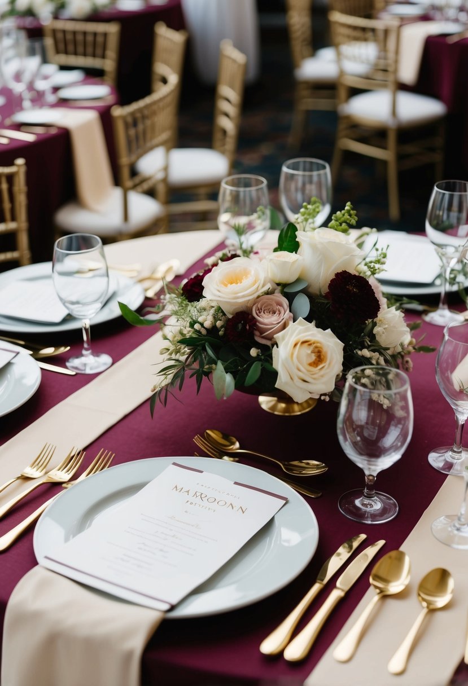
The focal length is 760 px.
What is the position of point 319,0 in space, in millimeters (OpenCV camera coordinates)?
(1026, -4100, 9047)

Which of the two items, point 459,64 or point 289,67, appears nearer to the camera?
point 459,64

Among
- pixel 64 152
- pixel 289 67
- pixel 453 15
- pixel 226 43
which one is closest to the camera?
pixel 64 152

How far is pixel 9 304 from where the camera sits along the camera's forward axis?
4.85 feet

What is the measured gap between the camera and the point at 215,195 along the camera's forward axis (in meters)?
5.02

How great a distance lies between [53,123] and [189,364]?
7.35 ft

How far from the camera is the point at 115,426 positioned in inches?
46.1

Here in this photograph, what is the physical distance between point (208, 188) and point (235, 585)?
10.0 feet

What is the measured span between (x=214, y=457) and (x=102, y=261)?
15.9 inches

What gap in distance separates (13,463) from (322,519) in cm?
45

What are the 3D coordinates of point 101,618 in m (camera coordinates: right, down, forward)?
(-0.14, 0.28, 0.78)

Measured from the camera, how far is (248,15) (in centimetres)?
659

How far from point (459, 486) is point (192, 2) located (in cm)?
633

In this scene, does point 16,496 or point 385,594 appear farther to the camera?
point 16,496

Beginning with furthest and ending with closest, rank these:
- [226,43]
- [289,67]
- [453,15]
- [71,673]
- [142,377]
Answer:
[289,67] → [453,15] → [226,43] → [142,377] → [71,673]

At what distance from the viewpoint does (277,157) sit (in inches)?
217

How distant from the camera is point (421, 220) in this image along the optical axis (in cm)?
442

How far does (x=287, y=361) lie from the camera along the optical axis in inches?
38.1

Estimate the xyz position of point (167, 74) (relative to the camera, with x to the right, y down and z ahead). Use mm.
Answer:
(-333, -1352, 3811)

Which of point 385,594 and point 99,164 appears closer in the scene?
point 385,594

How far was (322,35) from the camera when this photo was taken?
28.9 ft

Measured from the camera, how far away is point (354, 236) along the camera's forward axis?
1669 millimetres

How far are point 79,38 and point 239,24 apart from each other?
2223mm
